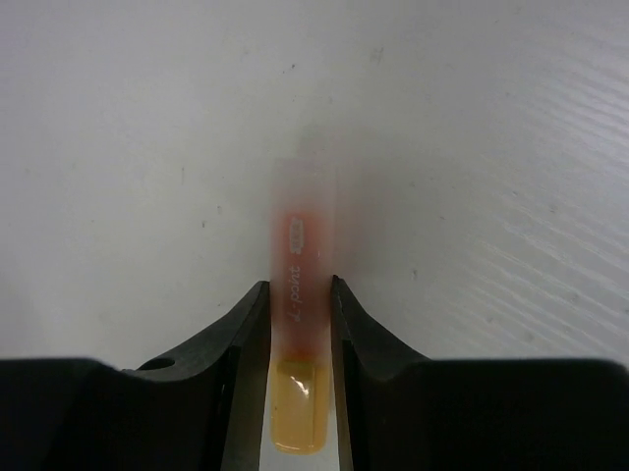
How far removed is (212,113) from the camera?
0.168 meters

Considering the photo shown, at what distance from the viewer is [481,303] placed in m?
0.136

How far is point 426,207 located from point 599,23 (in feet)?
0.237

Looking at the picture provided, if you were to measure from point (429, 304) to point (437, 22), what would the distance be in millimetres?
98

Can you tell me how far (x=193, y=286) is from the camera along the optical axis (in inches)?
7.37

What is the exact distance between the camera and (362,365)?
68mm

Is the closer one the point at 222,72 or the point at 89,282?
the point at 222,72

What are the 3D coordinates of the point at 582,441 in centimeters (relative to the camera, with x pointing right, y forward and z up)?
(2.0, 2.9, -1.5)

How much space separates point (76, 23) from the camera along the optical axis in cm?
19.2

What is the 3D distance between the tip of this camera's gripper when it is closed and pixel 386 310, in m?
0.033

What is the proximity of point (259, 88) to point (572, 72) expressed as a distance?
109 millimetres

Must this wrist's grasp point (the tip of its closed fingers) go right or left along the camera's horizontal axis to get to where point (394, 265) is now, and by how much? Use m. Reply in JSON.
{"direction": "right", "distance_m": 0.034}

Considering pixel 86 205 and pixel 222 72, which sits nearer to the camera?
pixel 222 72

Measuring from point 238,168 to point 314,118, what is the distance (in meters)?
0.041

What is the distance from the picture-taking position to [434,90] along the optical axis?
132 mm

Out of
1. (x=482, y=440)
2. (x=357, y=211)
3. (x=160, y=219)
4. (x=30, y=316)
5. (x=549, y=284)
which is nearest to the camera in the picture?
(x=482, y=440)

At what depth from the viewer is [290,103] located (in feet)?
0.502

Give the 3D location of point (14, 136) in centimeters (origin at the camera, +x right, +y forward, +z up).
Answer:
(-17.6, 22.4, 5.9)

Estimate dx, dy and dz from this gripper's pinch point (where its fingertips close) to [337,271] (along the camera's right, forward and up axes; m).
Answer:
(0.014, 0.006, 0.006)

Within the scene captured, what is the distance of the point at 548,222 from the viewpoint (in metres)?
0.124

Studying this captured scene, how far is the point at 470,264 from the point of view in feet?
0.446

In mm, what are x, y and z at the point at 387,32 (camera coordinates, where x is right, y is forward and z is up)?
(25, 135, 72)

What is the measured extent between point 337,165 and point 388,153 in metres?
0.020

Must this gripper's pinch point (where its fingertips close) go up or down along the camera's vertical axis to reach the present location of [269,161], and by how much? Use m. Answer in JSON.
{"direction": "up", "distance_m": 0.051}

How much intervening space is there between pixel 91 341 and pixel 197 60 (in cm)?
16.9

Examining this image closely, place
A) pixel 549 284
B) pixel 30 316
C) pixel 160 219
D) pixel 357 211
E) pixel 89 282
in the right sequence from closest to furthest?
pixel 549 284, pixel 357 211, pixel 160 219, pixel 89 282, pixel 30 316

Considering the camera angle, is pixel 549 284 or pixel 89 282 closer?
pixel 549 284
